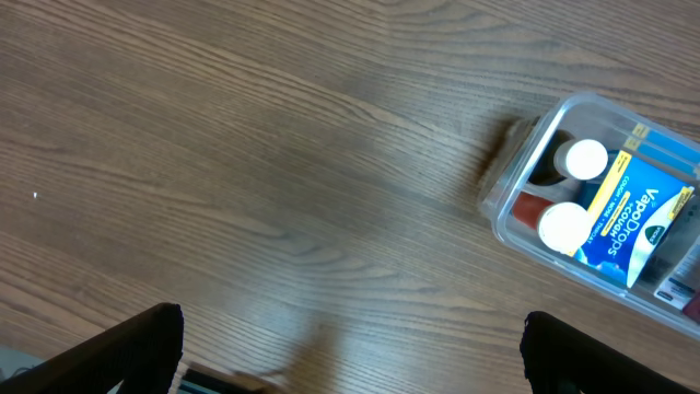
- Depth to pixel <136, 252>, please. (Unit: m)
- It's about 0.409 m away.
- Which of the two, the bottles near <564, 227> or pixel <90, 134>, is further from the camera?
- My answer is pixel <90, 134>.
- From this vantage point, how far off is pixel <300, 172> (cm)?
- Close to 38.6 cm.
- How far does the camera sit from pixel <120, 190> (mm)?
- It's roughly 399 mm from the lens.
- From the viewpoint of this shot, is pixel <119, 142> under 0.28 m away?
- nope
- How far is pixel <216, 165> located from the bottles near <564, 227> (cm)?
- That's roughly 33.4 cm.
